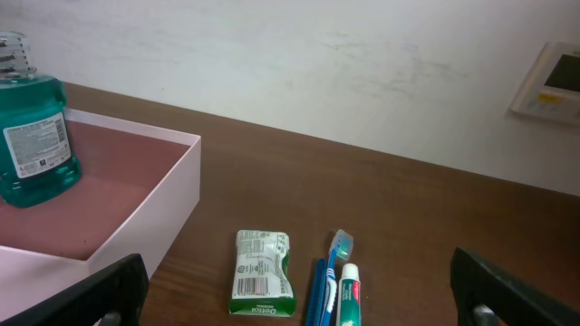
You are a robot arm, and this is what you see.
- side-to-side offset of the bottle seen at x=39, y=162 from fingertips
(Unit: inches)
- Left by 10.4 inches
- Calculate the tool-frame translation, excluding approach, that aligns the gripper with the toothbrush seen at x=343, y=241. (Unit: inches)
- Right by 2.5 inches; down by 6.1 inches
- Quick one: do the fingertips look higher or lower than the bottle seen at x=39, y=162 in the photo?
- Lower
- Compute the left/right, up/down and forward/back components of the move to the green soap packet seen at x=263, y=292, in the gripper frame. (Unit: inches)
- Left by 0.8 inches; down by 5.1 inches; forward by 4.1 inches
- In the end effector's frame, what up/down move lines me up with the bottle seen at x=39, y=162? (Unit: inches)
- Down by 2.3 inches
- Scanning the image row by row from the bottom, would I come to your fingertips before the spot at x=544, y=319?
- No
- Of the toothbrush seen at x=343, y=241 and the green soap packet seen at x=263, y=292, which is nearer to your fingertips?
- The green soap packet
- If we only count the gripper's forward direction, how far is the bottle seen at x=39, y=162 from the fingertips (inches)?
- 8.2 inches
